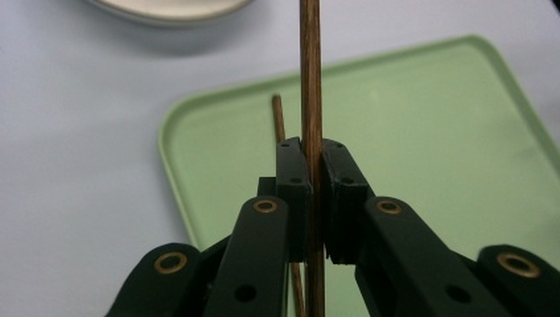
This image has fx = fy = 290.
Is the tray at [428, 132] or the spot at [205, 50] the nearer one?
The spot at [205, 50]
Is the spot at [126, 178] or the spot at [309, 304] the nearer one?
The spot at [309, 304]
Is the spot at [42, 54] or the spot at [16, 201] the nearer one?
The spot at [16, 201]
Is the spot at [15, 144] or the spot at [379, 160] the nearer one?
The spot at [15, 144]
